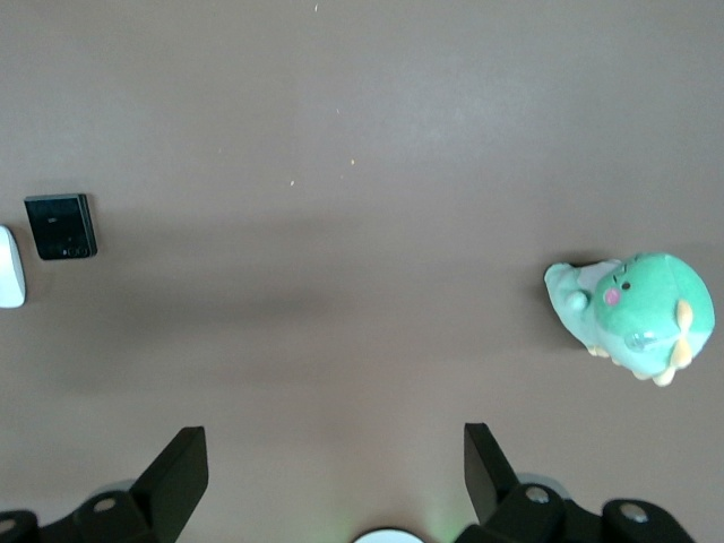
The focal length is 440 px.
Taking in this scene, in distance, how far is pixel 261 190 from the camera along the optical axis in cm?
56.2

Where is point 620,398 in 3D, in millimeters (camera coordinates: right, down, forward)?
(370, 182, 628)

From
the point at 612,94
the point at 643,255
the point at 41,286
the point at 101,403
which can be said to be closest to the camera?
the point at 643,255

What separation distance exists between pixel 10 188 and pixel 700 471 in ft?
3.463

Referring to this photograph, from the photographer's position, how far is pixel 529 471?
0.661 m

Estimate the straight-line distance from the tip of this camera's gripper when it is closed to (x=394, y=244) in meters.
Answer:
0.427

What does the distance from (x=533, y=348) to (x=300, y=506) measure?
43.4 centimetres

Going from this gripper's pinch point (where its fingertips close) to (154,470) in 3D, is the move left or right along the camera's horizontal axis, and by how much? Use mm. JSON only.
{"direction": "left", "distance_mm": 46}

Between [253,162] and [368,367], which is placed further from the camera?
[368,367]

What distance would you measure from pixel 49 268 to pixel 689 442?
3.119 feet

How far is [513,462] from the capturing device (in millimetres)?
658

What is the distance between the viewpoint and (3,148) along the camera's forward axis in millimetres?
553

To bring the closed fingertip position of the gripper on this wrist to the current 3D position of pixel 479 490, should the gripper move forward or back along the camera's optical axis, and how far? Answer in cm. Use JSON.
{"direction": "back", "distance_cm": 3.2}

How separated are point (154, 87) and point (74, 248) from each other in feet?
0.765

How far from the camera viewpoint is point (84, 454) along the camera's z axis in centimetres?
67.0

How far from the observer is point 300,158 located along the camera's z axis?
21.67 inches

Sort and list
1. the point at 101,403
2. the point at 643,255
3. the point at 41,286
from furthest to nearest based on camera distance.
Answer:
1. the point at 101,403
2. the point at 41,286
3. the point at 643,255

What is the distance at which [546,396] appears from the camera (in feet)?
2.063

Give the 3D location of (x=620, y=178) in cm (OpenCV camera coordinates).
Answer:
(32.3, -12.0, 54.8)

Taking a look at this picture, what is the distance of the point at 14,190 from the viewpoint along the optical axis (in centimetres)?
56.7

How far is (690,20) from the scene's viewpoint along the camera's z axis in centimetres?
50.2

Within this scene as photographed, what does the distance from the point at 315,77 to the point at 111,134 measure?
0.876 feet

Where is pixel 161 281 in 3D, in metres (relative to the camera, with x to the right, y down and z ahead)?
(-0.278, 0.011, 0.595)

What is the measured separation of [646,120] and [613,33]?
0.362 feet

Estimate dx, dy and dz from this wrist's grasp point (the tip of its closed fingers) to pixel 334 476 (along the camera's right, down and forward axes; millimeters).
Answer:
(-36, 254, 507)

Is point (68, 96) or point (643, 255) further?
point (68, 96)

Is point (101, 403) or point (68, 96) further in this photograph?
point (101, 403)
